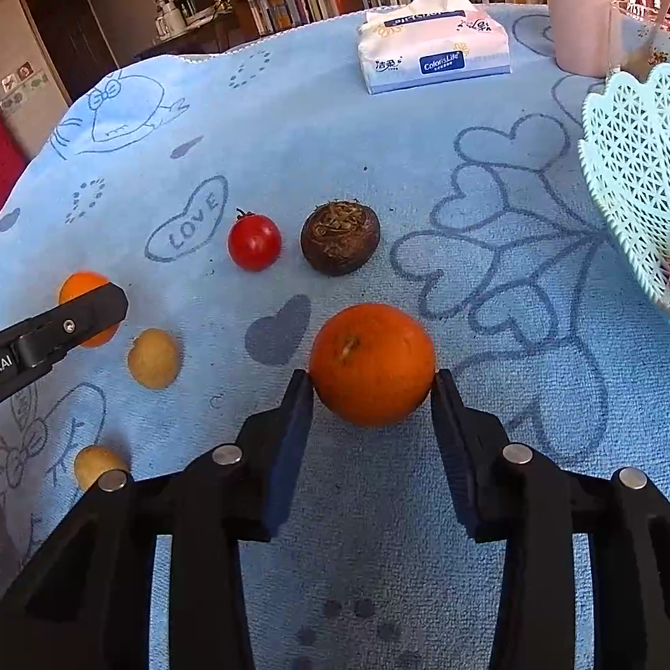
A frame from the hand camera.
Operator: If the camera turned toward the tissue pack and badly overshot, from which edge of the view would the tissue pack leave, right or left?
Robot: Left.
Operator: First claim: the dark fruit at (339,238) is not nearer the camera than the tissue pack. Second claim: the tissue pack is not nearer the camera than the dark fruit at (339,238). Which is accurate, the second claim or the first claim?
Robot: The second claim.
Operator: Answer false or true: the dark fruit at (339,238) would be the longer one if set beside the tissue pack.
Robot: False.
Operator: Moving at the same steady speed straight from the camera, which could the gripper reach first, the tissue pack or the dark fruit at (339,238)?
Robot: The dark fruit.
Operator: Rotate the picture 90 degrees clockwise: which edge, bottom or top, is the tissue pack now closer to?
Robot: Bottom.
